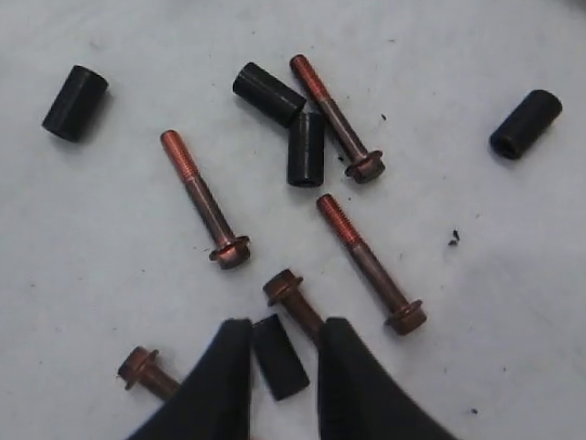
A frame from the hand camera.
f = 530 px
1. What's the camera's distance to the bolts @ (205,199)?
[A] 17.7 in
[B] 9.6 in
[B]
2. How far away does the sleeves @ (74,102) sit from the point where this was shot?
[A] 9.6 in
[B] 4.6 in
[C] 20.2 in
[A]
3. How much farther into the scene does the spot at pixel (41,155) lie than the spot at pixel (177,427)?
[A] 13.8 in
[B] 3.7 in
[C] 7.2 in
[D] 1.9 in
[C]
